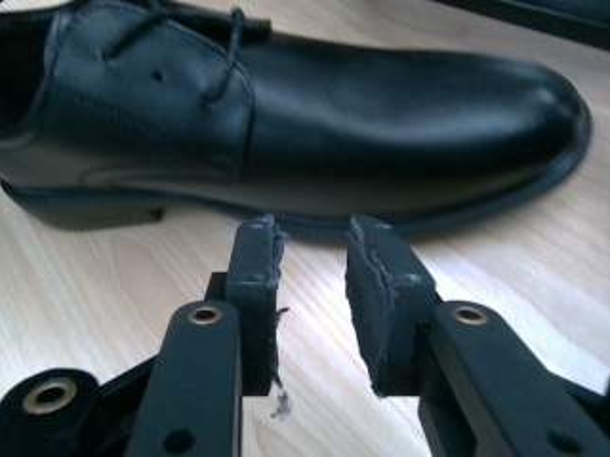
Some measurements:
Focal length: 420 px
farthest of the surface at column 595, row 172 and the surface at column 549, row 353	surface at column 595, row 172
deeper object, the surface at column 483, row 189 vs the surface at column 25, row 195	surface at column 25, row 195
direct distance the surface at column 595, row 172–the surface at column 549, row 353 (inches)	3.4
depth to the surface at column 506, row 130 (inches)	6.0
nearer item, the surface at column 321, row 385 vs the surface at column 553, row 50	surface at column 321, row 385
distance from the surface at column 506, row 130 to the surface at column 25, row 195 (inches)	8.6
